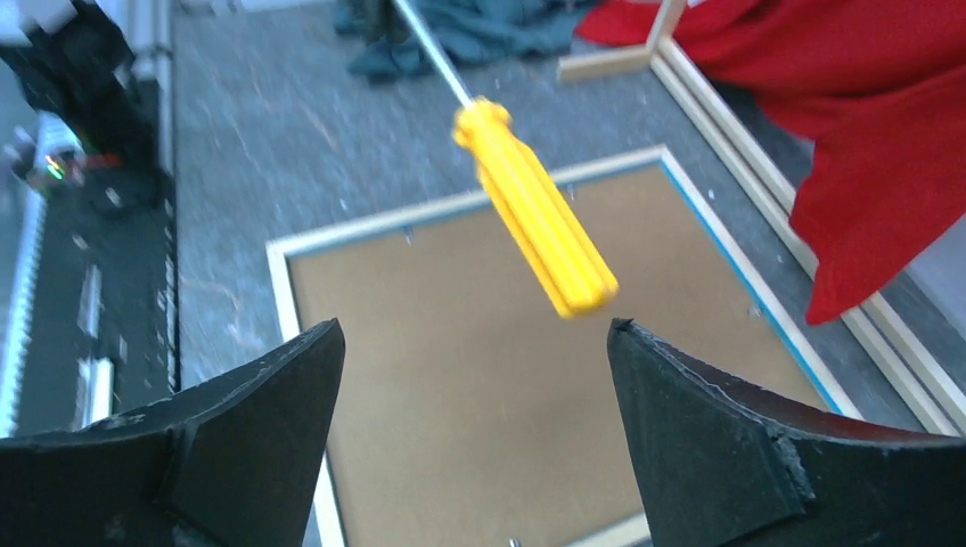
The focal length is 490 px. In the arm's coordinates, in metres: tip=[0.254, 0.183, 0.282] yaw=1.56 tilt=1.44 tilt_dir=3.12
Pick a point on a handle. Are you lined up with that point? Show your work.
Handle: at (535, 210)
Spot straight below the gripper: (455, 478)
Gap right in the image ~ 0.014 m
Gap up in the image ~ 0.020 m
Image right, in the arm's axes = (cos(yaw), sin(yaw)) = (cos(1.56), sin(1.56)) = (0.011, 1.000)
Image up, in the arm's axes = (-sin(yaw), cos(yaw)) = (-1.000, 0.011)
Move = gap right * image right + gap up * image up = 0.014 * (0.011, 1.000) + 0.020 * (-1.000, 0.011) = (-0.020, 0.014) m
New position = tip + move = (0.254, 0.183) + (-0.020, 0.014) = (0.234, 0.197) m
Length of the move = sqrt((-0.020)**2 + 0.014**2) = 0.024 m
Lined up (within 0.02 m)? 0.024 >= 0.02, so no
